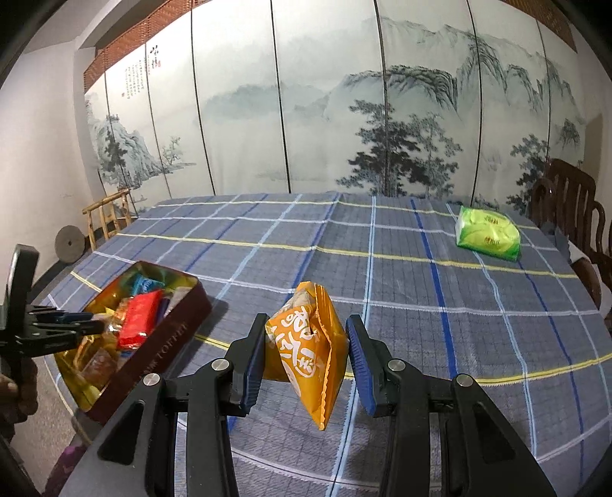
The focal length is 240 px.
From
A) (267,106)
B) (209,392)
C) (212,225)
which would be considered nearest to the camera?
(209,392)

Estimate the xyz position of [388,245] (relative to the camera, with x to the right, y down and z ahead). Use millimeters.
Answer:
(147, -24, 405)

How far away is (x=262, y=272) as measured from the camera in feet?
1.217

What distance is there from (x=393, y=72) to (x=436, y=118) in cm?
28.6

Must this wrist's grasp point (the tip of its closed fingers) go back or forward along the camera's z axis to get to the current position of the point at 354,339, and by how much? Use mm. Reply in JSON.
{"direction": "back", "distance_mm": 29}

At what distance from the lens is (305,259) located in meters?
0.390

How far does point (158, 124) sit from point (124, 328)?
158.8cm

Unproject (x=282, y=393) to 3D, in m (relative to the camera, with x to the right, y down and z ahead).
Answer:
(-0.024, 0.132, 0.205)

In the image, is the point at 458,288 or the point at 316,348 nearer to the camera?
the point at 316,348

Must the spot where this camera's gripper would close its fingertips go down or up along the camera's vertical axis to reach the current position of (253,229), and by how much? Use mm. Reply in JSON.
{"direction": "up", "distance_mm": 101}

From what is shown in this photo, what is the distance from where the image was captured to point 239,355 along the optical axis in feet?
0.276

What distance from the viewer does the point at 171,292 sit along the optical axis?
1.050 feet

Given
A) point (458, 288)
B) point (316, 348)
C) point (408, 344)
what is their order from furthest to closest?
point (458, 288) → point (408, 344) → point (316, 348)

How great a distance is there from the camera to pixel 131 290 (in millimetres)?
323

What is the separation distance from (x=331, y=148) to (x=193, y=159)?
2.832 feet

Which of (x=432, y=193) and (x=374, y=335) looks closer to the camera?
(x=374, y=335)

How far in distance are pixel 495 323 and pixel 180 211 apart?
32.14 inches

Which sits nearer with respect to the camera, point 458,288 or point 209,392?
point 209,392

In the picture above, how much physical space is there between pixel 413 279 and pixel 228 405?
1.049 feet

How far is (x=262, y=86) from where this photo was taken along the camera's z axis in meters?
0.924

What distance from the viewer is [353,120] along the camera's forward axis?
924mm

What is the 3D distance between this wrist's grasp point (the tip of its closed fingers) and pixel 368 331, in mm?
156

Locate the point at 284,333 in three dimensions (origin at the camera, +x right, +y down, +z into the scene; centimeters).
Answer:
(-1.0, 3.2, 9.7)

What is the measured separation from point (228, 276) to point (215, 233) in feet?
0.599

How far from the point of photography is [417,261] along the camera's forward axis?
0.361 metres

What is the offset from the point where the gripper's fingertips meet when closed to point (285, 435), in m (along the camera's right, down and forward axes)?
(-0.020, 0.121, 0.037)

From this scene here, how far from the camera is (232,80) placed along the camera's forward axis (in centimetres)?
92.3
